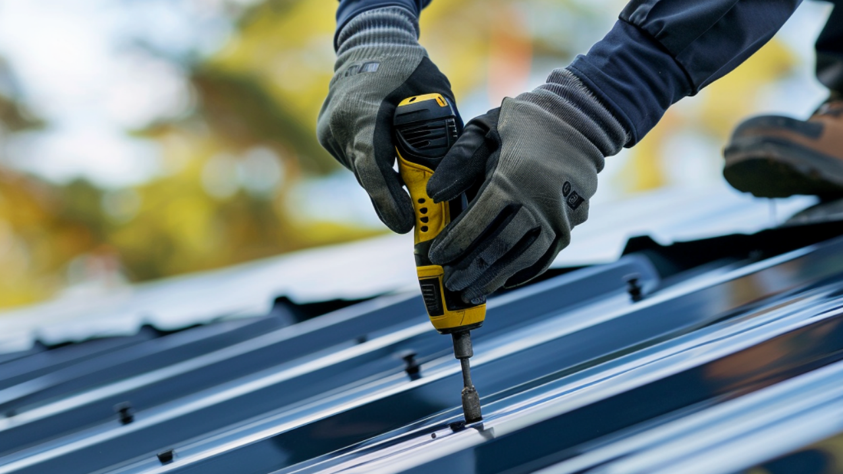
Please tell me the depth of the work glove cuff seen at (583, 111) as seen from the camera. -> roughly 950mm
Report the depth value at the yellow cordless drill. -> roughly 1012mm
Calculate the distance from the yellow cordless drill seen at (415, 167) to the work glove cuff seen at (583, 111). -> roughly 160mm
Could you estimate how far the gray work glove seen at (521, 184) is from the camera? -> roughly 938mm
